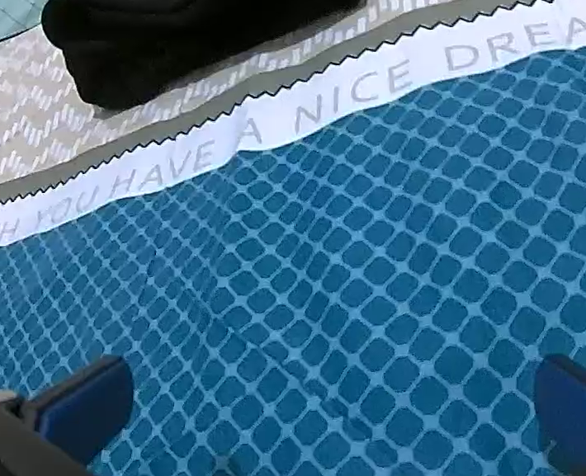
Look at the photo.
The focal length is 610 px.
Find the depth of point (299,450). [millimeters] A rough figure will do. -> The camera is 181 mm from point (299,450).
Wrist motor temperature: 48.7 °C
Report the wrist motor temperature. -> The wrist motor temperature is 48.7 °C.
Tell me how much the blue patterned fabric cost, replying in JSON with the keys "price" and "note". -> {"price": null, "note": "The photo can't show what the fabric cost."}
Given the blue-checked bedspread at (510,222) and point (125,57), return the one farther from the camera. -> Point (125,57) is deeper.
Point (94,96) farther than point (484,233) by? [millimeters] A rough figure will do. -> Close to 185 mm.
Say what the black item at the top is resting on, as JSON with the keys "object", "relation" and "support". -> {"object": "black item", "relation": "on", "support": "beige and white patterned fabric"}
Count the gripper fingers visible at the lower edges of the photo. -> Two
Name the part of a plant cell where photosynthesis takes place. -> The chloroplast
